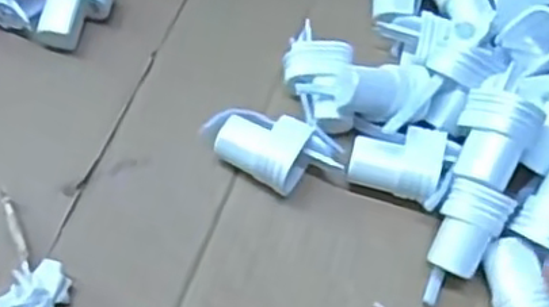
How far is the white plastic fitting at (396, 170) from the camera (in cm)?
40.4
